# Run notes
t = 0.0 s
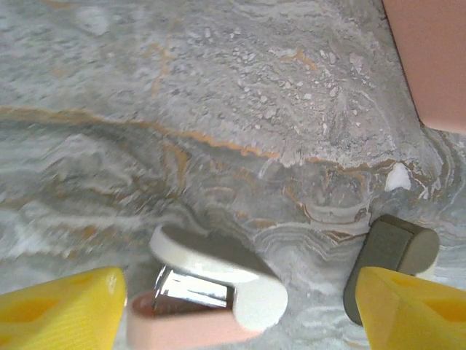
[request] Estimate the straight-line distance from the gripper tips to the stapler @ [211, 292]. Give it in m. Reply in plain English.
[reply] The separation between the fingertips and the stapler @ [211, 292] measures 0.035 meters.
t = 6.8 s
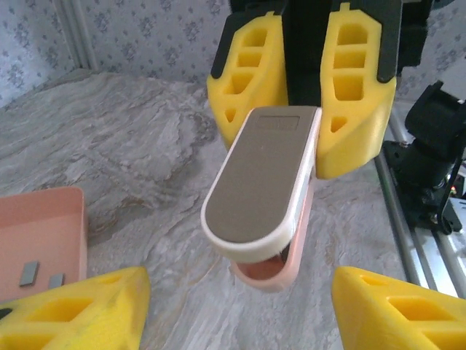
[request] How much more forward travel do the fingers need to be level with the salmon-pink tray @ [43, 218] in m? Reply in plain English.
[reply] Along where the gripper points, the separation between its tips and the salmon-pink tray @ [43, 218] is 0.231 meters.
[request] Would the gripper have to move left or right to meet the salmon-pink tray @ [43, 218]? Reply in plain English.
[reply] In this image, the salmon-pink tray @ [43, 218] sits on the gripper's left.
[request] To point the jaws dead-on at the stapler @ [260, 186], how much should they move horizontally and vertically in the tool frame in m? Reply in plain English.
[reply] The end effector points straight at the stapler @ [260, 186] after shifting 0.006 meters to the right and 0.034 meters up.
